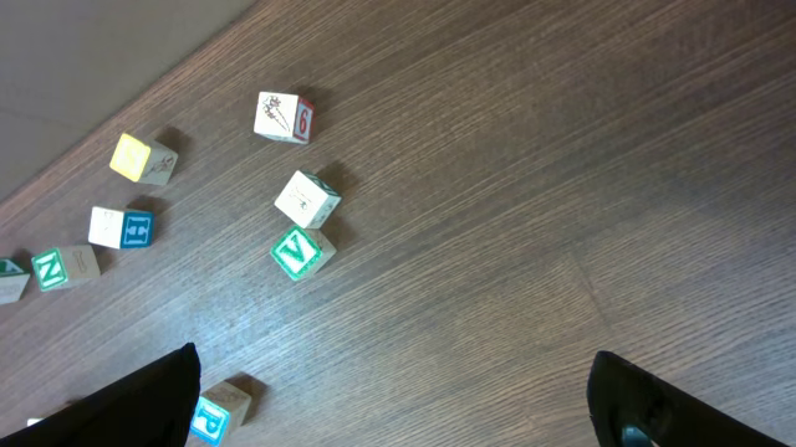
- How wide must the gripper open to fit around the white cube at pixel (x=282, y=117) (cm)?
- 3.8 centimeters
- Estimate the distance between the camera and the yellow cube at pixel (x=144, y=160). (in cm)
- 30.5 centimeters
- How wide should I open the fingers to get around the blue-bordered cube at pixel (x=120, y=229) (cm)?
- 2.8 centimeters
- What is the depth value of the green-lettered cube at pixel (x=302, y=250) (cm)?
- 27.9 centimeters
